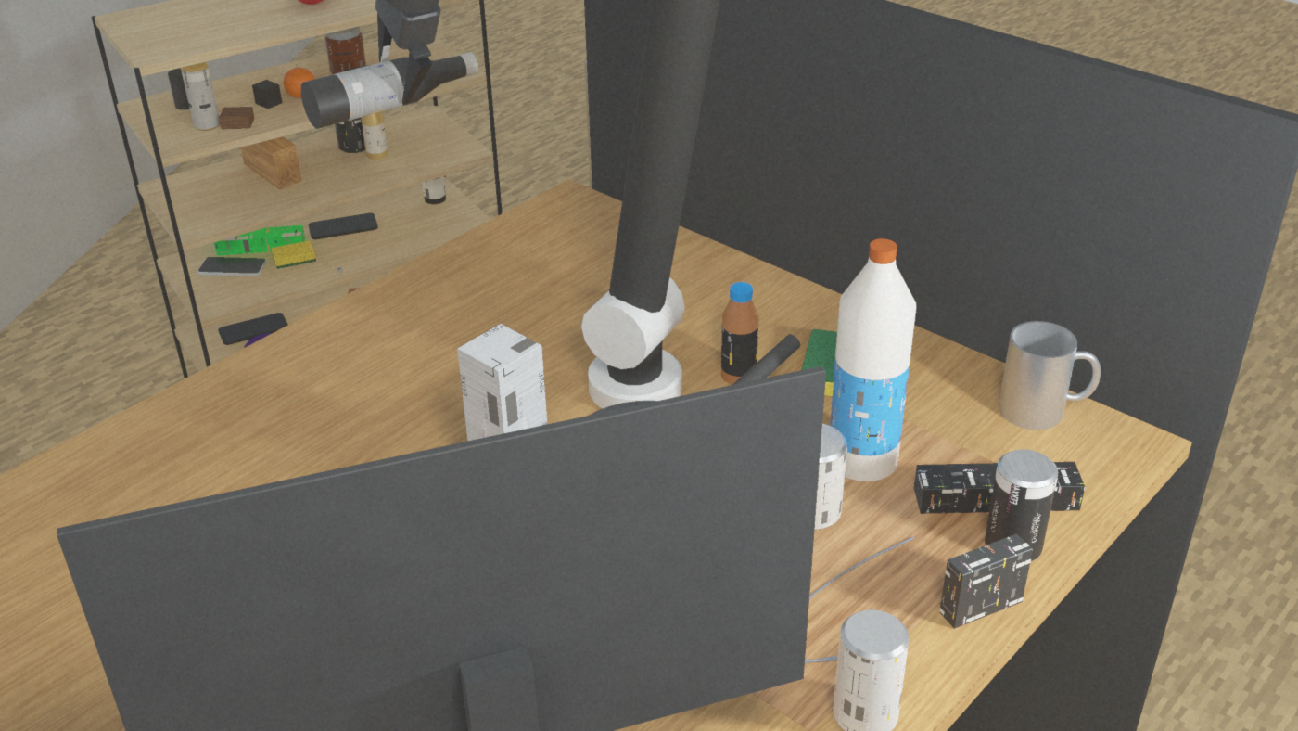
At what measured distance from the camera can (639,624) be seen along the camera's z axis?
1.159 metres

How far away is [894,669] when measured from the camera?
1337 mm

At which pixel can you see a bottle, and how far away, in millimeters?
(872, 365), 1616 millimeters

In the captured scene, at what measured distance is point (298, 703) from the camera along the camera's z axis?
1084 millimetres

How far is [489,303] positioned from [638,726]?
82.5cm

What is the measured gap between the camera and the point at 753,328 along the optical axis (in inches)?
72.38

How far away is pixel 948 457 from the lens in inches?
69.01

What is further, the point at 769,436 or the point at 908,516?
the point at 908,516

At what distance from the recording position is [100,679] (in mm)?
1474

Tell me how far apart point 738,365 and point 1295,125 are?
731mm

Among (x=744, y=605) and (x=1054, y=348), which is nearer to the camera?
(x=744, y=605)

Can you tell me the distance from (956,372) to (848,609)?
488 millimetres

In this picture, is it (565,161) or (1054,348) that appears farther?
(565,161)

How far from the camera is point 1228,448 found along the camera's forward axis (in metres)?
3.188

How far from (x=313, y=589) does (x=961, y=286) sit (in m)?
1.227

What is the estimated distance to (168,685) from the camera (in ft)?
3.384

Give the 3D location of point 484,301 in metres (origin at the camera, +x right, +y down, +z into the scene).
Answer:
(-0.244, -0.094, 2.064)

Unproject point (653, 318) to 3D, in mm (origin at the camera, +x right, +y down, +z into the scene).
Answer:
(5, -59, 1765)

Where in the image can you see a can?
(870, 672)
